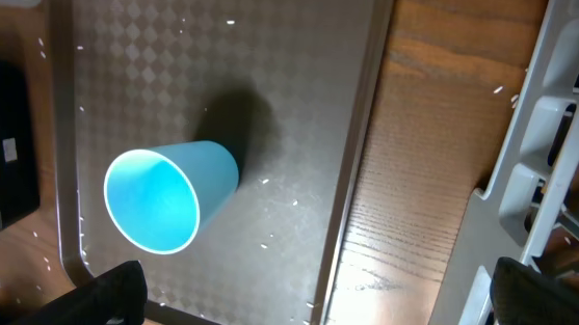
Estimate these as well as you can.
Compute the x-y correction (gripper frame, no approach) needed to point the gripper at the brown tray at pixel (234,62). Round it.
Shift 7 centimetres left and 3 centimetres up.

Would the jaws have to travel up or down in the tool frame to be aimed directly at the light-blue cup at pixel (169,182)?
Go down.

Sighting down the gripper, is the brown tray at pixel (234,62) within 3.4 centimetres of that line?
No.

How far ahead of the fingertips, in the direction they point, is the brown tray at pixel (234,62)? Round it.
The brown tray at pixel (234,62): 22 centimetres.

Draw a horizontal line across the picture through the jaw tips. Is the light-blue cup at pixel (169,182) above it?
Yes.

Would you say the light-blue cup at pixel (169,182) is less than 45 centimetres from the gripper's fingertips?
Yes.

